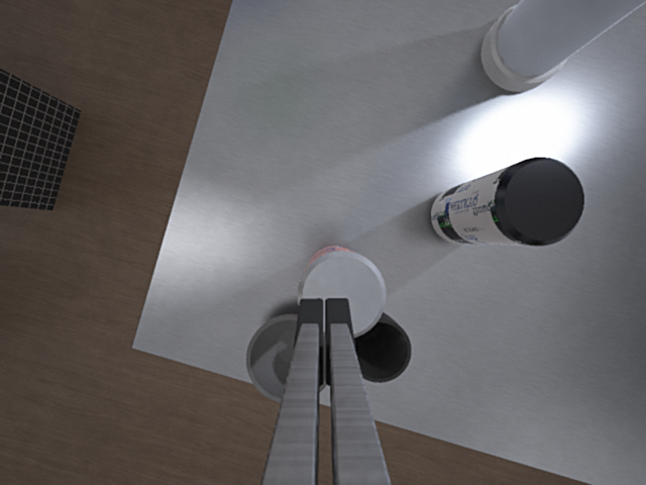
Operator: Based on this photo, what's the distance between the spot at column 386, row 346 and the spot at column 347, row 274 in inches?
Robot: 5.5
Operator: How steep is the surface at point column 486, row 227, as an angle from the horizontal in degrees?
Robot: 90
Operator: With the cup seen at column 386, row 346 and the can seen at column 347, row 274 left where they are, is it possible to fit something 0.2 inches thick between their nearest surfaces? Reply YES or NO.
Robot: YES
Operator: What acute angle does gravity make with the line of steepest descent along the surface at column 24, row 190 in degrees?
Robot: 0
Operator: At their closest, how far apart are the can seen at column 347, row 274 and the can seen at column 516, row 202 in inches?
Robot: 3.8
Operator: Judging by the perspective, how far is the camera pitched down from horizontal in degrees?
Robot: 89
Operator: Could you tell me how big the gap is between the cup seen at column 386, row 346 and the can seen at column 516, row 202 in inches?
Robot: 4.2
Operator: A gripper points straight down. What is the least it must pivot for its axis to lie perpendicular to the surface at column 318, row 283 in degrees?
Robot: 0
